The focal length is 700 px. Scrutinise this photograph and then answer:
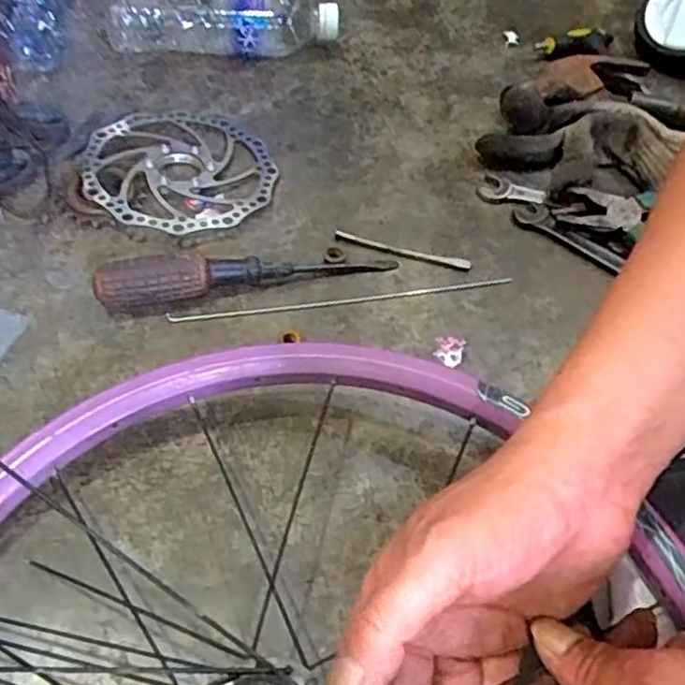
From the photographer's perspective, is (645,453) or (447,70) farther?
(447,70)

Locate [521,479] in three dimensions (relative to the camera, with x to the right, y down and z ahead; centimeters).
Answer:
(6.8, 5.2, 26.4)

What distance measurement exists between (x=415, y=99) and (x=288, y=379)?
1.195 feet

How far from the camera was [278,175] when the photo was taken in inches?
22.49

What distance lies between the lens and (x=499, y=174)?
1.938 ft

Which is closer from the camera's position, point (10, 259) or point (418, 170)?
point (10, 259)

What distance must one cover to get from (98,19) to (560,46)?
1.487 feet

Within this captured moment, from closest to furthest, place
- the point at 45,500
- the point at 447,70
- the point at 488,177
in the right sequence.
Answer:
the point at 45,500 < the point at 488,177 < the point at 447,70

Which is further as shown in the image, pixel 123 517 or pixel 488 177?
pixel 488 177

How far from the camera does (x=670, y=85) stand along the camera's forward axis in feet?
2.14

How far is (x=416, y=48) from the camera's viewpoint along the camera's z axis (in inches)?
27.60

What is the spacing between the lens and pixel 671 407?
0.28 m

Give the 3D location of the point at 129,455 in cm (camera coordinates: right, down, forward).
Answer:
(-12.9, 6.8, 42.1)

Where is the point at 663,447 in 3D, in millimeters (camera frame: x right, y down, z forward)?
(129, 42, 280)

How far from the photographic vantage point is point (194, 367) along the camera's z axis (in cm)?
40.7

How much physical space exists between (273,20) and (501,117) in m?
0.23

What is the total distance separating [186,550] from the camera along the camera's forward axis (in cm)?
39.1

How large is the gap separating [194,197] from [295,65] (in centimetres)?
20.5

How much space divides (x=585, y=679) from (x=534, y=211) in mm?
383

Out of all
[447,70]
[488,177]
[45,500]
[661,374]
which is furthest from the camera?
[447,70]

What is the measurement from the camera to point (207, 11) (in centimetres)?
63.8

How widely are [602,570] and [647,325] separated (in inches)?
3.94

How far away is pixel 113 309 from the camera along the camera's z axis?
0.48 meters
